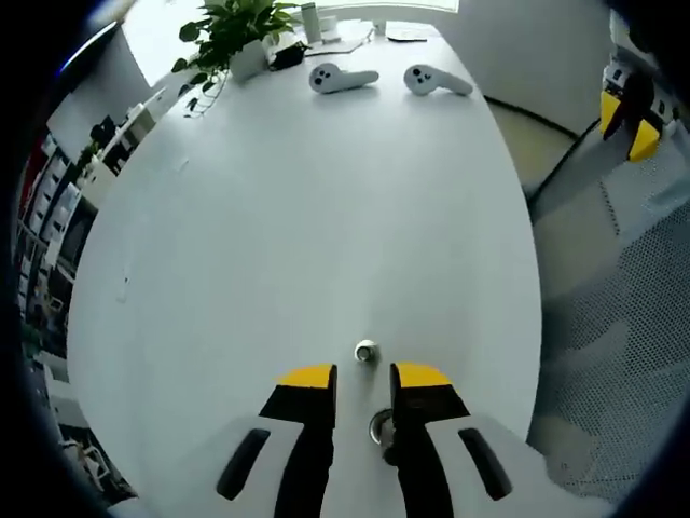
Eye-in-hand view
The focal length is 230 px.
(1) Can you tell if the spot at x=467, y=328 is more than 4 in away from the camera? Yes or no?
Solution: yes
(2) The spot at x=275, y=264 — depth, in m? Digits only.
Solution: 0.219
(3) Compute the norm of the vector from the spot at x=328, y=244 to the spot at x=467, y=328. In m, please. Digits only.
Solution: 0.153
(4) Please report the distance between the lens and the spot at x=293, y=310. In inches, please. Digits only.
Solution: 7.9
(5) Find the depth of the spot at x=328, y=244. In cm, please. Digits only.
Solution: 22.2
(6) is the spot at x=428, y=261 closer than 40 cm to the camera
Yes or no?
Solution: yes
